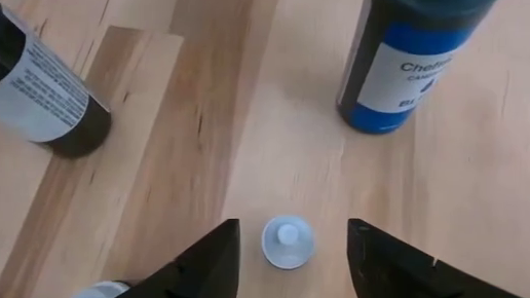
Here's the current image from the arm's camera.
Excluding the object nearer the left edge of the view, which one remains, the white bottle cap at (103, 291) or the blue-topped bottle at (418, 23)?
the blue-topped bottle
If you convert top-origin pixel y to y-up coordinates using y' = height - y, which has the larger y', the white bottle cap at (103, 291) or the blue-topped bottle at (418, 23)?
the blue-topped bottle
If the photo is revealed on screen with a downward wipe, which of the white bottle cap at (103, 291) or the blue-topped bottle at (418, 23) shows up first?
the blue-topped bottle
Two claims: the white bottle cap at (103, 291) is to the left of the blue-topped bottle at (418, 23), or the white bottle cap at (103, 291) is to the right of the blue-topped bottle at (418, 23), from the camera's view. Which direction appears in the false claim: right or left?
right
